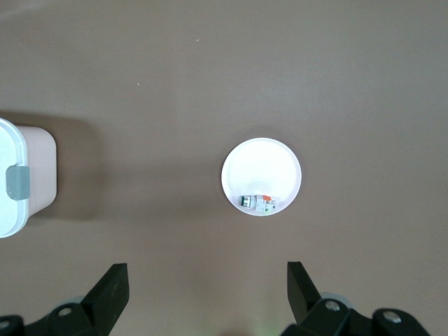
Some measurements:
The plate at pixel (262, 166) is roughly 0.185 m across.
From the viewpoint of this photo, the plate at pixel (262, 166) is 0.635 m away.
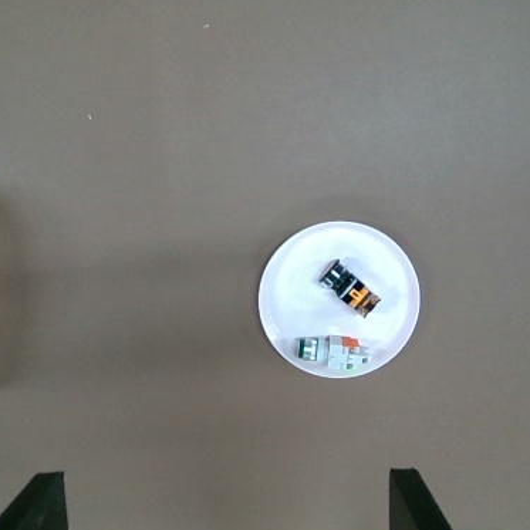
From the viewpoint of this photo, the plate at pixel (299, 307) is 0.651 m away.
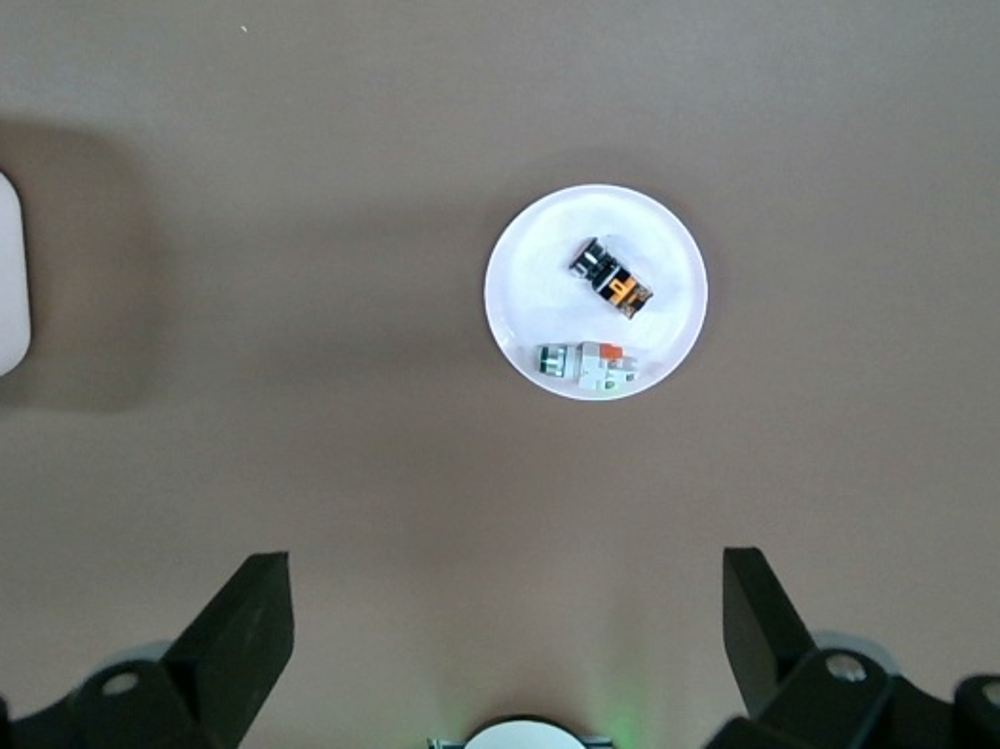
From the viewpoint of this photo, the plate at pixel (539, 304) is 0.627 m away.
